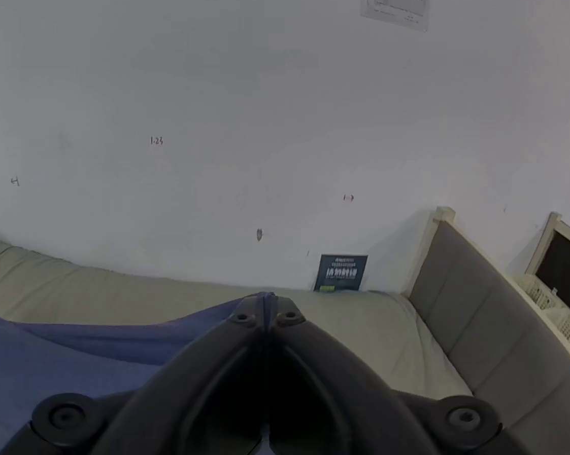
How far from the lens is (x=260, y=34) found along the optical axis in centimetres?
65.6

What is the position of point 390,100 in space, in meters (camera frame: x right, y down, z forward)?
(0.324, -0.370, 0.769)

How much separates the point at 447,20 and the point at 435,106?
0.294 meters

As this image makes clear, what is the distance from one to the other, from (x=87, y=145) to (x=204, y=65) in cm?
46.3

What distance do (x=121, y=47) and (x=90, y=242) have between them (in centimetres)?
69.3

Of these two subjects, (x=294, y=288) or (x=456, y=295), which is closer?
(x=456, y=295)

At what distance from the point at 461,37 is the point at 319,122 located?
1.877 ft

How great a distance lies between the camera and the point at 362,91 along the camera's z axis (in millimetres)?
752

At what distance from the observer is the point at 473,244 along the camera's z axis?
0.742 meters

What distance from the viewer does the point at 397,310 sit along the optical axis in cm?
92.1

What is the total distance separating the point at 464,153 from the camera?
2.842ft

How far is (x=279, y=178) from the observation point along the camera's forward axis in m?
0.858

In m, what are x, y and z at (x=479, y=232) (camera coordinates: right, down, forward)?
(0.815, 0.053, 1.041)

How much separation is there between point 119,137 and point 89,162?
0.492ft

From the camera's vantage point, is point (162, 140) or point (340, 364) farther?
point (162, 140)

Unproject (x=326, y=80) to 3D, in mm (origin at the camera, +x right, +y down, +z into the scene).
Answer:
(121, -408, 731)

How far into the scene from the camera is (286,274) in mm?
1029

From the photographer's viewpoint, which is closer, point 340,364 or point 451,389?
point 340,364

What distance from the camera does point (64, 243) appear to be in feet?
2.968

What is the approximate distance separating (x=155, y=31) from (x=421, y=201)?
101.3 cm

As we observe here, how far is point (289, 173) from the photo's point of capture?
33.61 inches
